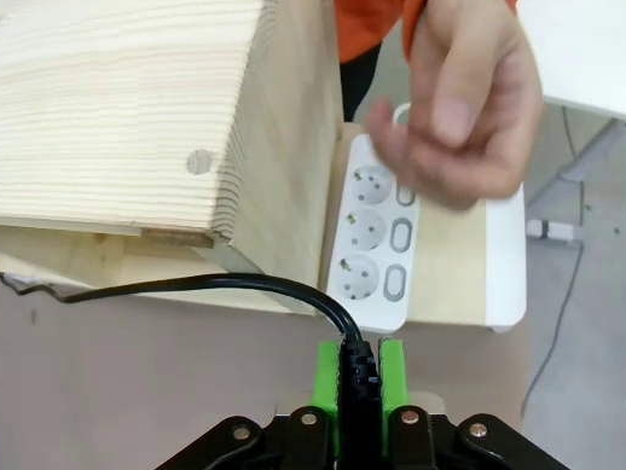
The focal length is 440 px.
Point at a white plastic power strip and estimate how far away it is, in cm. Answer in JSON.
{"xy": [372, 254], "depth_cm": 37.0}
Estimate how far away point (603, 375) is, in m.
1.25
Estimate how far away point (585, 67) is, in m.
0.54
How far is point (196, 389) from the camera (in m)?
0.43
